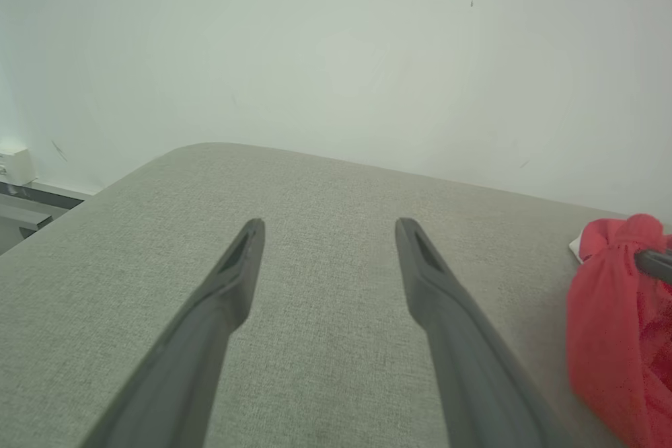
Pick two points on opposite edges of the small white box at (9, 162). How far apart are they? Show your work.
Actual size ≈ 10.1 cm
Edge pixels: (4, 145), (17, 185)
Size in the image = √((17 − 4)² + (185 − 145)²) = 42 px
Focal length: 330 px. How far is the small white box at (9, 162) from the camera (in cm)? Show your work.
Depth = focal length × actual size / size in the image = 330 × 10.1 / 42 = 79.4 cm
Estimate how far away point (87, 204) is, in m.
0.349
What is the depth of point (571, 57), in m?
0.535
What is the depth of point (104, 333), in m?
0.209
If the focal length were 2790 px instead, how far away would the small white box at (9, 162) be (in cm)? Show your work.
Depth = focal length × actual size / size in the image = 2790 × 10.1 / 42 = 670.9 cm
